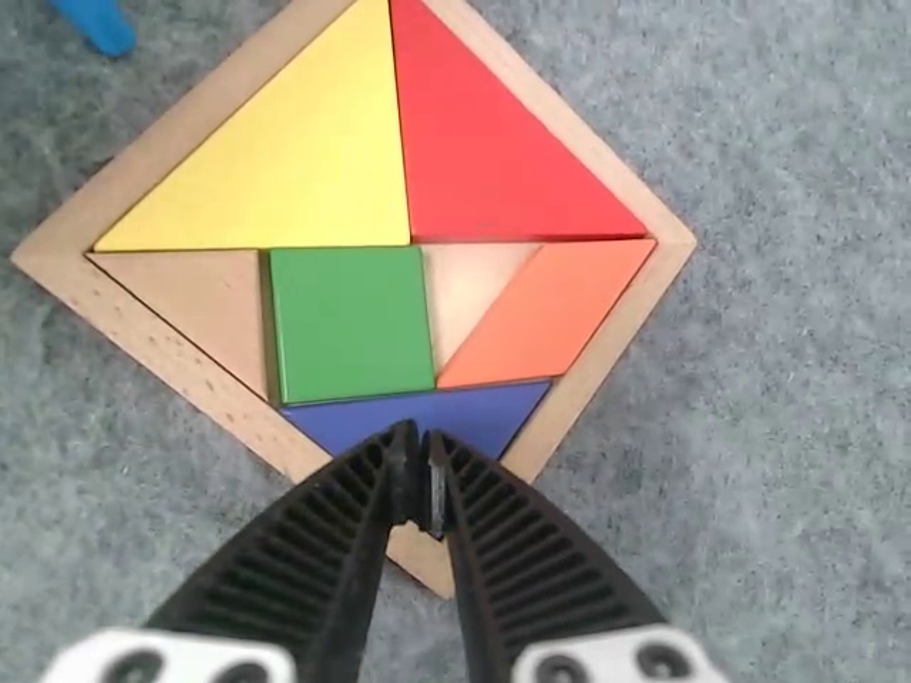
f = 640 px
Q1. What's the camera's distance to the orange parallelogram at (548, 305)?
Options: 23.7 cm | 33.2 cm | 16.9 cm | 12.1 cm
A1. 16.9 cm

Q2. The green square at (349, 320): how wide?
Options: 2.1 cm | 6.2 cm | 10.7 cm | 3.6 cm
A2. 3.6 cm

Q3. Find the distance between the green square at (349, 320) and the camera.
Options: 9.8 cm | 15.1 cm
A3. 15.1 cm

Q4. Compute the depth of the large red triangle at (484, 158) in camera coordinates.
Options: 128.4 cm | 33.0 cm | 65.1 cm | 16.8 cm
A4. 16.8 cm

